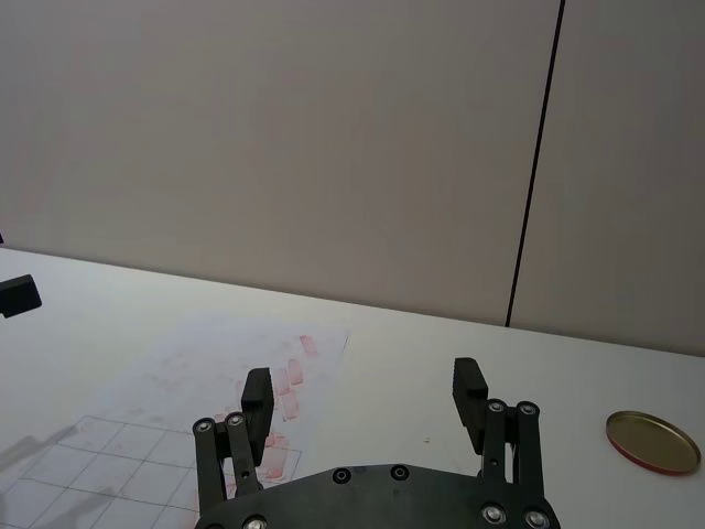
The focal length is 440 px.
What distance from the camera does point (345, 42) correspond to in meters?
0.456

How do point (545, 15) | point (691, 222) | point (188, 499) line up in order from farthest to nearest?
point (691, 222) → point (545, 15) → point (188, 499)

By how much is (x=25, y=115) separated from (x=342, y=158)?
0.444 m

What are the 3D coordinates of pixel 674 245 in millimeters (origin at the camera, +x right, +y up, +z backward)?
(342, 21, -452)

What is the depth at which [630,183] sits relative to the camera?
0.440 meters

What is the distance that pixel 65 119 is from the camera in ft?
1.882

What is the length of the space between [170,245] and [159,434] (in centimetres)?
31.8

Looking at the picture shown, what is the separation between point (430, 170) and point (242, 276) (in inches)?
11.59

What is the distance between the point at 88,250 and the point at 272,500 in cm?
67.9

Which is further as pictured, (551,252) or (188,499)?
(551,252)

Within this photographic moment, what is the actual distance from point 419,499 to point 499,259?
447 mm

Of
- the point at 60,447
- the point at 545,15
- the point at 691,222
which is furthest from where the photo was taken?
the point at 691,222

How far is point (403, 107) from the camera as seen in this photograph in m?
0.468

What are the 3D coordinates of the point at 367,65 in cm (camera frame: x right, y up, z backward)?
(1.9, 21.2, -46.0)

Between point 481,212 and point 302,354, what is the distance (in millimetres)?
257

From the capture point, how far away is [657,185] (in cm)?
43.4

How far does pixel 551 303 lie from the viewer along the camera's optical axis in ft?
1.682

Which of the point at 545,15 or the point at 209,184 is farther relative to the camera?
the point at 209,184

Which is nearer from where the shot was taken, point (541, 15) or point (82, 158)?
point (541, 15)

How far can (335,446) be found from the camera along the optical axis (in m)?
0.364

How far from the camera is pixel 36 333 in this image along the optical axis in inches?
19.30

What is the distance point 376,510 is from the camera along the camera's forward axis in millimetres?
93

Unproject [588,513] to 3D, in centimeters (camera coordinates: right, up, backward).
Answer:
(17.6, -18.3, -31.7)
